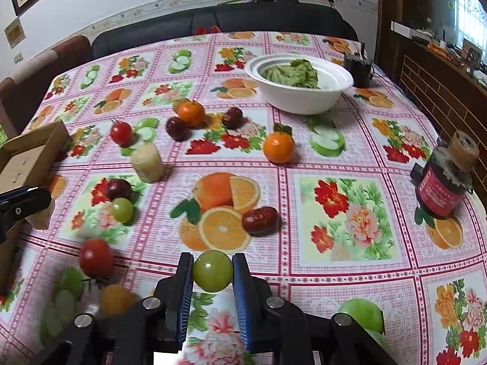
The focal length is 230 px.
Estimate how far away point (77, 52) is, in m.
1.278
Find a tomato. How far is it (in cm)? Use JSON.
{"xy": [96, 259], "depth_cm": 16.1}
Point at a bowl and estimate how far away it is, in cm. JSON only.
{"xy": [300, 100], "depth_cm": 23.7}
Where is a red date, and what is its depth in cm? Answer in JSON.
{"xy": [259, 221], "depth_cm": 17.3}
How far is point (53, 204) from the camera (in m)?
0.171
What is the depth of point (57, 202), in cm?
24.6
